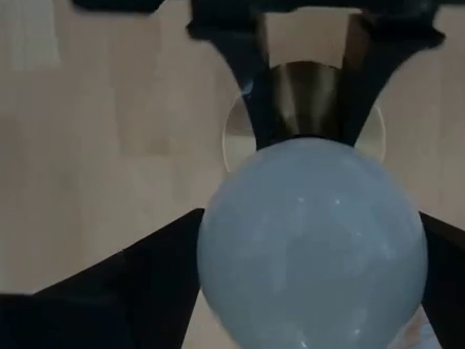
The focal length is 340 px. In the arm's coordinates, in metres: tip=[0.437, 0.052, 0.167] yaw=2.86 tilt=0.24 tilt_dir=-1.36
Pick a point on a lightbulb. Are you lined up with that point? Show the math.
Lightbulb: at (314, 263)
Going straight down, the gripper lands at: (303, 219)
Offset right in the image ≈ 0.003 m
Offset up in the image ≈ 0.001 m
Image right, in the arm's axes = (cos(yaw), sin(yaw)) = (cos(2.86), sin(2.86)) = (-0.961, 0.278)
Image up, in the arm's axes = (-sin(yaw), cos(yaw)) = (-0.278, -0.961)
Move = offset right · image right + offset up · image up = 0.003 · (-0.961, 0.278) + 0.001 · (-0.278, -0.961) = (-0.003, 0.000) m
Goal = tip + move = (0.437, 0.052) + (-0.003, 0.000) = (0.434, 0.052) m
Distance to move = √((-0.003)² + 0.000²) = 0.003 m
Lined up (within 0.02 m)? 0.003 < 0.02, so yes
